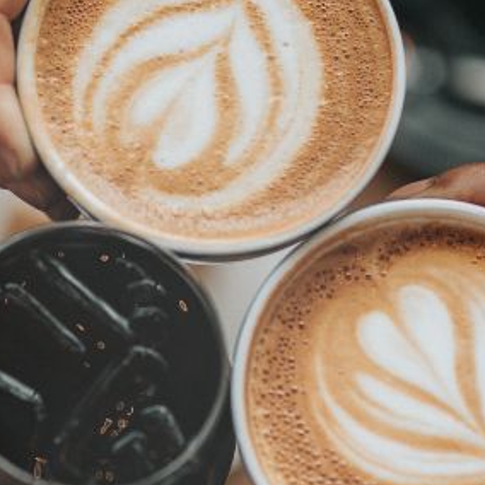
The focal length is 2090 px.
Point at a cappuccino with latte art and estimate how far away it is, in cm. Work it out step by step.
Position in the image: (210, 72)
Endpoints: (23, 24), (395, 120)
Span in the image = √((395 − 23)² + (120 − 24)²) = 384 px
True span ≈ 9.8 cm
Distance from the camera = focal length × true span / span in the image = 2090 × 9.8 / 384 = 53.3 cm
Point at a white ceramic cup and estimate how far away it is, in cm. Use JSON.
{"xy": [477, 224], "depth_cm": 53.3}
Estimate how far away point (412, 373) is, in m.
0.536
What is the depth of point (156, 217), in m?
0.529
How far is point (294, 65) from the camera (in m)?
0.535
